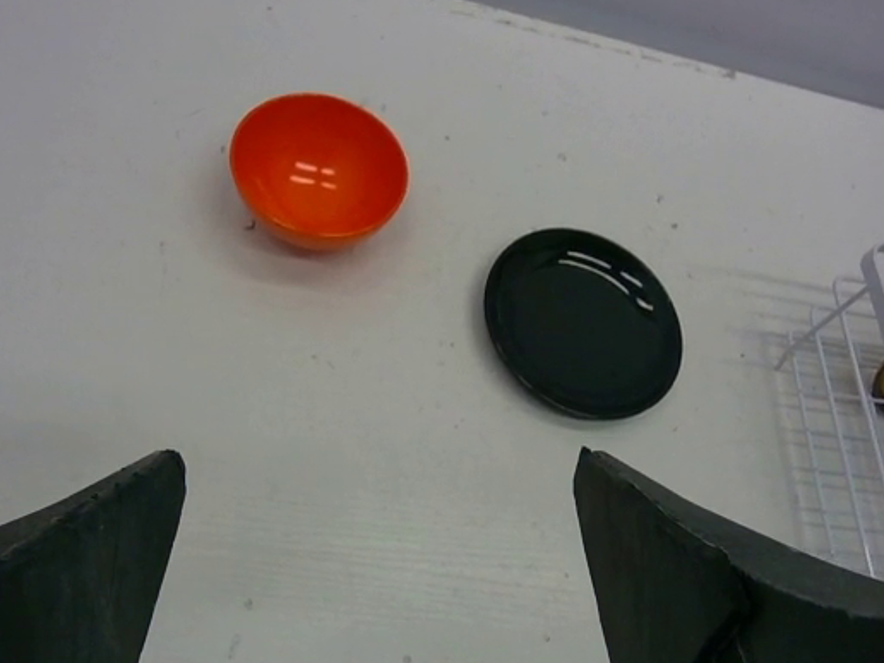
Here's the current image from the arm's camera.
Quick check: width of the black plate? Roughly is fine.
148 millimeters
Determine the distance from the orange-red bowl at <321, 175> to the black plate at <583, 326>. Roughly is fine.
210 millimeters
